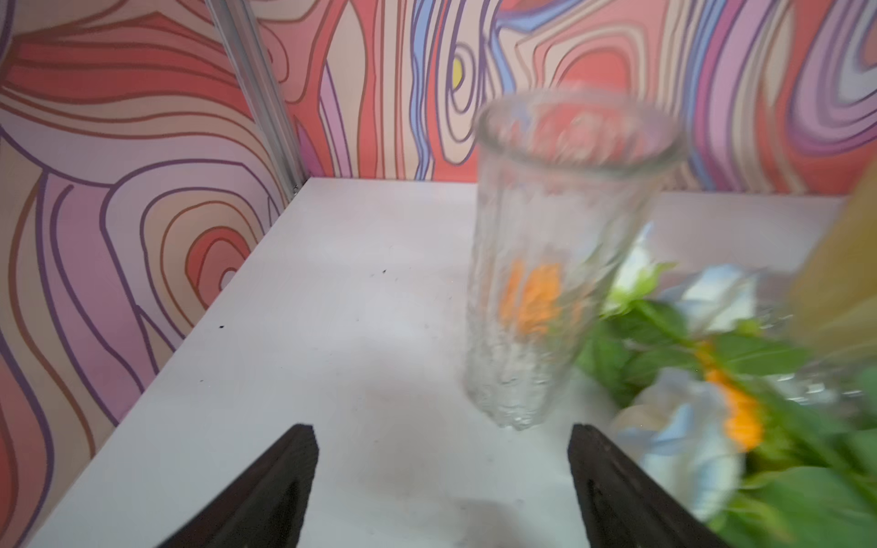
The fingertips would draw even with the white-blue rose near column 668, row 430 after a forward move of 4 centimetres.
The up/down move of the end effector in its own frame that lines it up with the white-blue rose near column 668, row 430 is 5 centimetres down.
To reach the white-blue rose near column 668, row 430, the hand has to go right.
